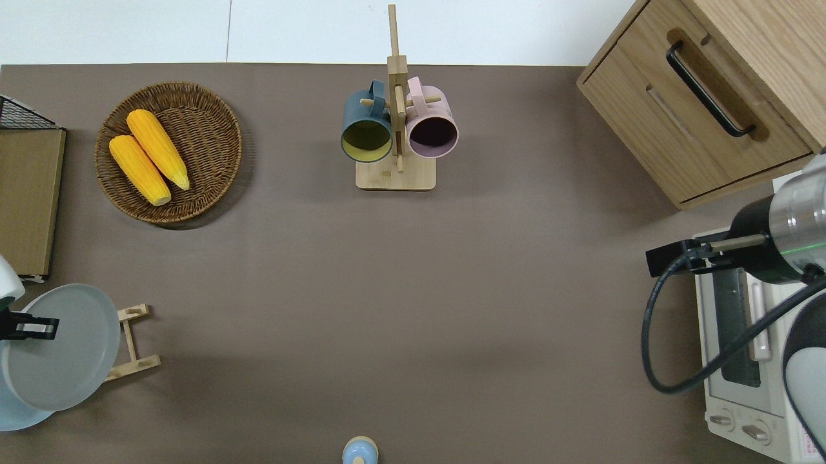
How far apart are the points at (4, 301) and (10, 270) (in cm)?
3.2
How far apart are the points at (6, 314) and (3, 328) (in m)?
0.016
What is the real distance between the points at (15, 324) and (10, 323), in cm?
0.8
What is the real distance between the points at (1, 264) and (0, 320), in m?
0.084
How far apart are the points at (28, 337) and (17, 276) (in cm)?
15.6
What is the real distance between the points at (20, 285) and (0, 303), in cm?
2.4
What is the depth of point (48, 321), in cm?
55.7
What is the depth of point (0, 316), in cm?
50.5
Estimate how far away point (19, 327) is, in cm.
53.6
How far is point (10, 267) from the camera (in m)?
0.473
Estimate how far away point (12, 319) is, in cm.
52.3
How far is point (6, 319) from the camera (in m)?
0.514
